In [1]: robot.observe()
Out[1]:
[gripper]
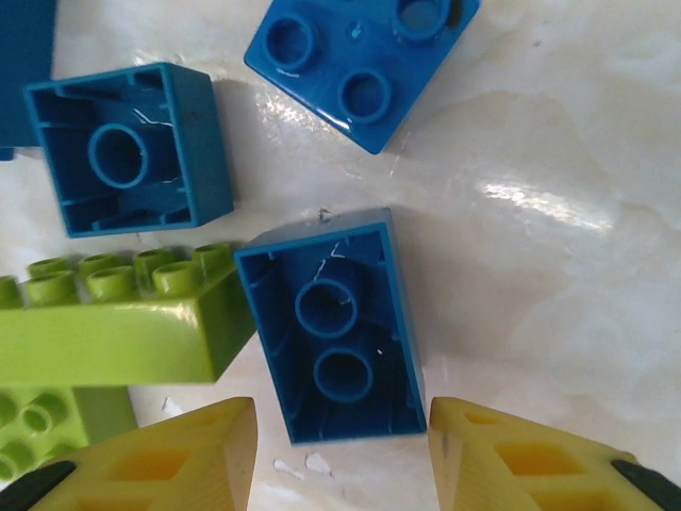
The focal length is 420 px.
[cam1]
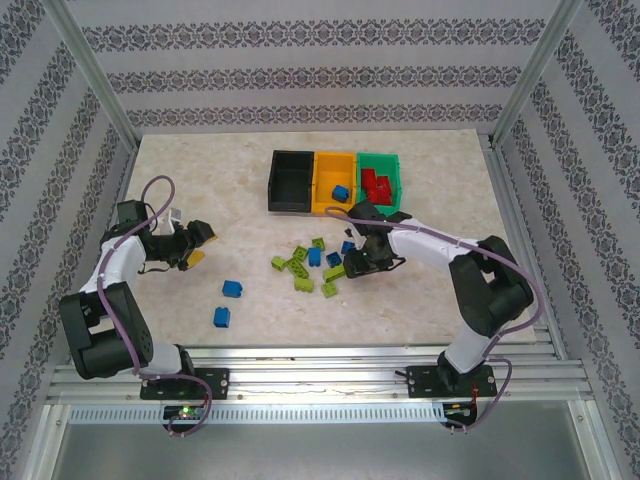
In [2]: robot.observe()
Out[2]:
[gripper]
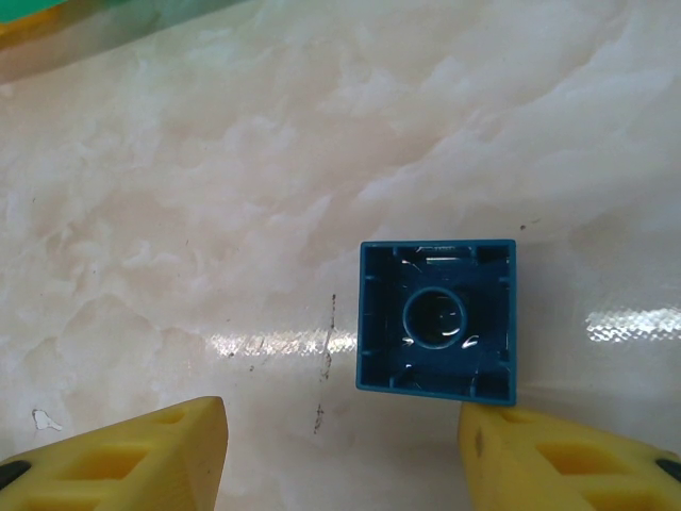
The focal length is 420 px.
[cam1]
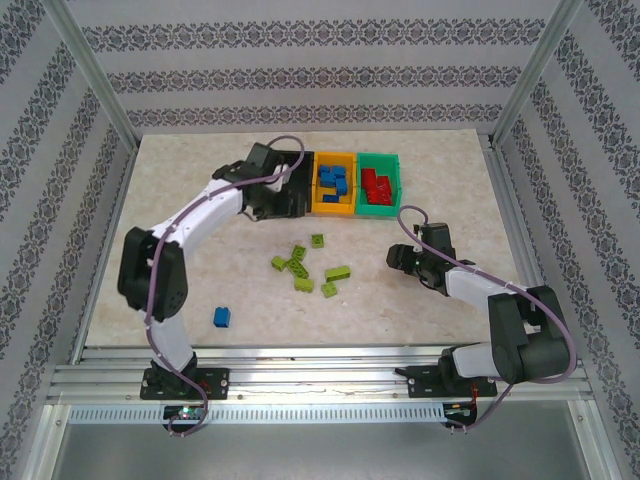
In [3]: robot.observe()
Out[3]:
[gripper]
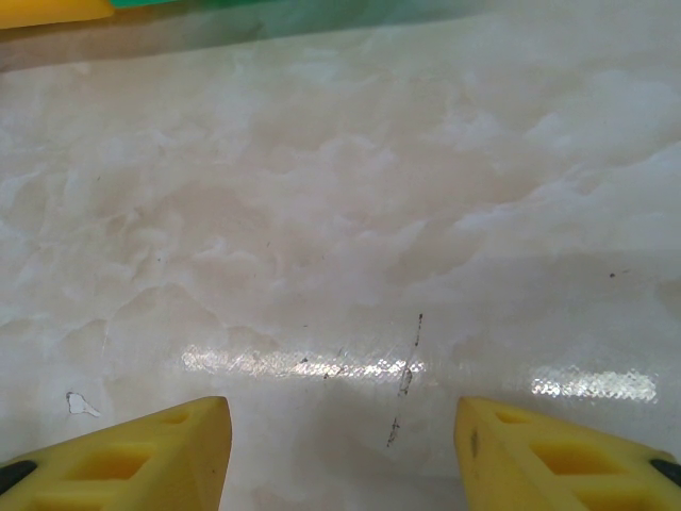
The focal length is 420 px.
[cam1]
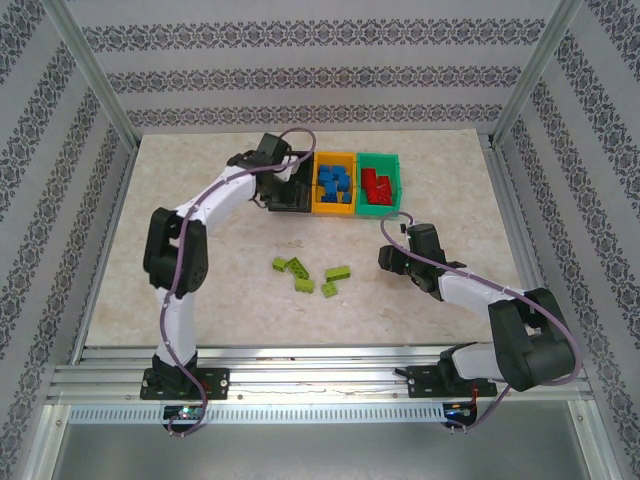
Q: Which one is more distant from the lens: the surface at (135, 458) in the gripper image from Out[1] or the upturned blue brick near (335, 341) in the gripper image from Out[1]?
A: upturned blue brick near (335, 341) in the gripper image from Out[1]
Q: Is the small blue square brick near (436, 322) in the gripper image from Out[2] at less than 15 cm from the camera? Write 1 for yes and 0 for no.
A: 1
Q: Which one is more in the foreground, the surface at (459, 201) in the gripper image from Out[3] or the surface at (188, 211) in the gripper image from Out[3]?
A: surface at (459, 201) in the gripper image from Out[3]
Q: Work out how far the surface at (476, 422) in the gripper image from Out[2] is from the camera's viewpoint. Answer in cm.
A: 8.3
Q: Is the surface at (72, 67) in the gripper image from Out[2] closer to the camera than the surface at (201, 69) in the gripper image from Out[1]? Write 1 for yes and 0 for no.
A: 0
